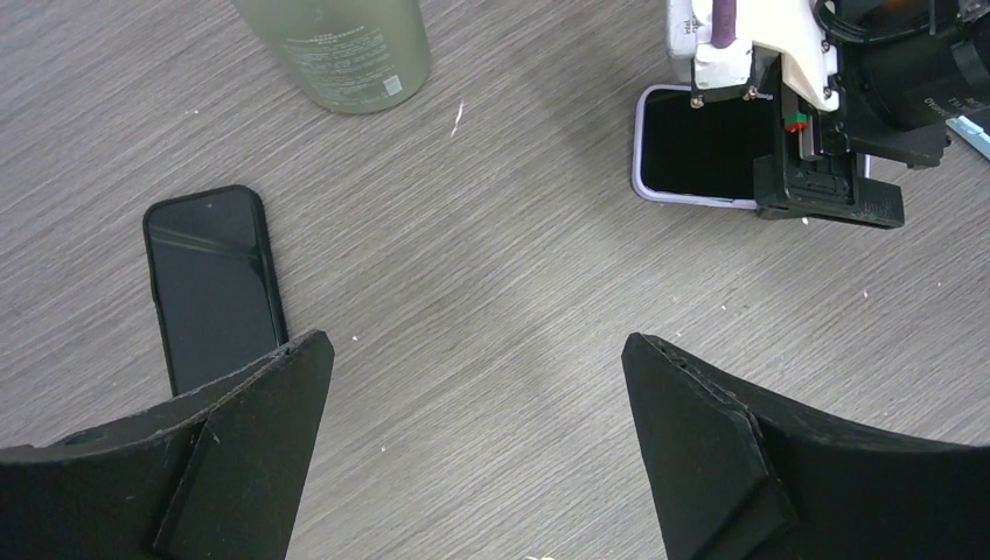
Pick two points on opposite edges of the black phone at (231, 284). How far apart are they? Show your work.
Real size ~ 7.8 cm
Edge pixels: (155, 300), (276, 276)
Apparent size = sqrt((276 - 155)**2 + (300 - 276)**2) = 123 px
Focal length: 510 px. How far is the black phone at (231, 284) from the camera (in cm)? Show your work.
Depth = focal length * real size / apparent size = 510 * 7.8 / 123 = 32.3 cm
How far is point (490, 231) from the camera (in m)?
0.331
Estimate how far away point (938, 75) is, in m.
0.190
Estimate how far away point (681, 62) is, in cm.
19.2
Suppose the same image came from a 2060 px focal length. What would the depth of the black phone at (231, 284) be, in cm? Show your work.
Depth = focal length * real size / apparent size = 2060 * 7.8 / 123 = 130.6 cm
